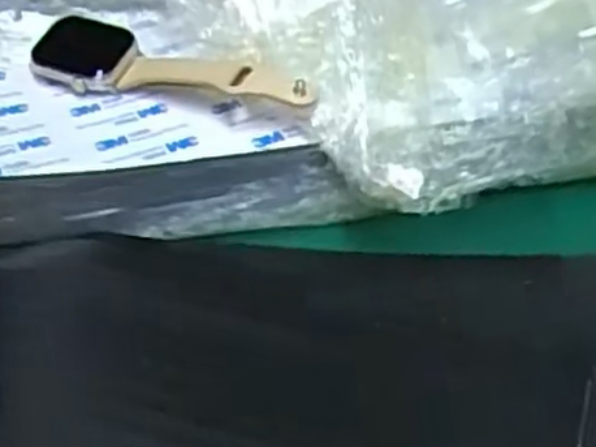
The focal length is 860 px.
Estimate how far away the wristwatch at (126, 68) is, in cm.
35.8
